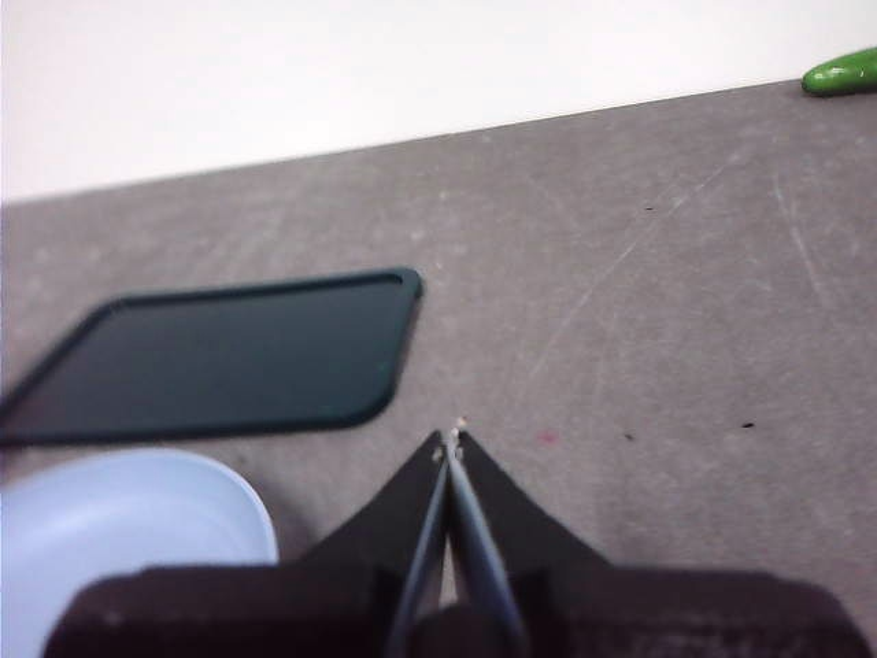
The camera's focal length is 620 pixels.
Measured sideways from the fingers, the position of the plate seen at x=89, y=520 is 0.178 m to the left.
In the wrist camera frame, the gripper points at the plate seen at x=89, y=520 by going down.
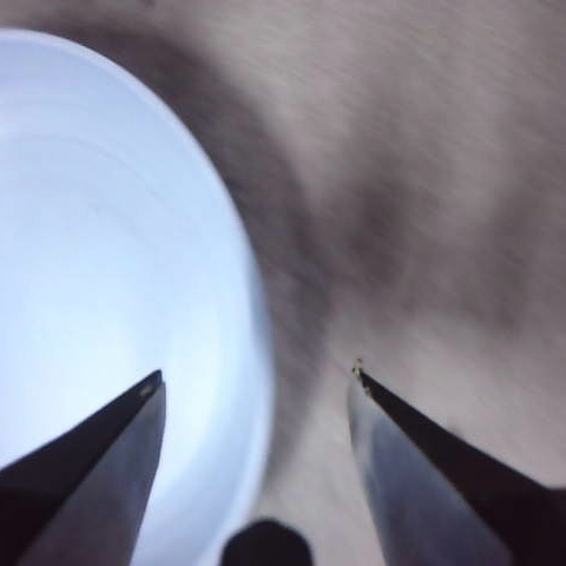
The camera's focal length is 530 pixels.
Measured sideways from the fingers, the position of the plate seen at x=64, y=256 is 0.073 m to the left.
